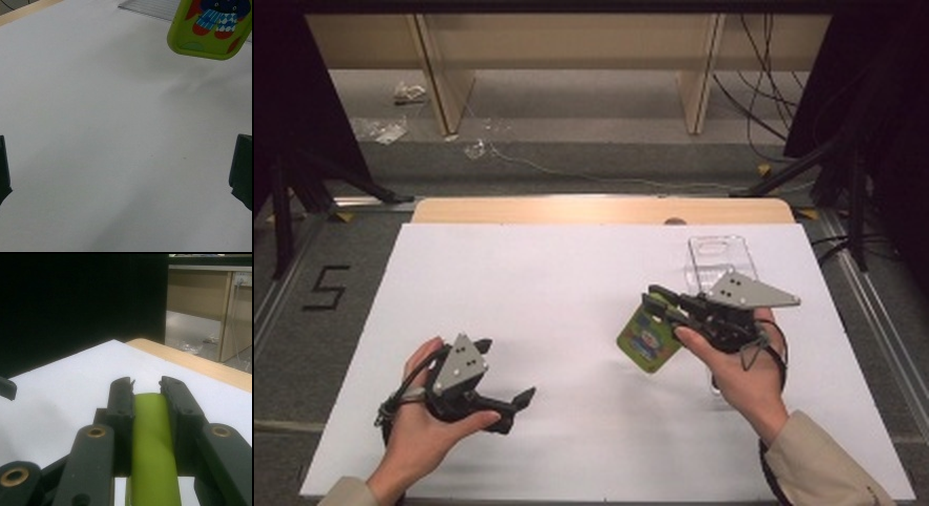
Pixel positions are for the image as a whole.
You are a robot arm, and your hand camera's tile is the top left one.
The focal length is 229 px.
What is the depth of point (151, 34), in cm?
33.1
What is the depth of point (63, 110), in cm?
23.5
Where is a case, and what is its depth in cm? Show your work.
Position in the image: (214, 26)
Edges: (169, 29), (251, 29)
Apparent size = 251 - 169 = 82 px
Real size ≈ 7.7 cm
Distance = focal length × real size / apparent size = 229 × 7.7 / 82 = 21.5 cm
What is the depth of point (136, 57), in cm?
29.3
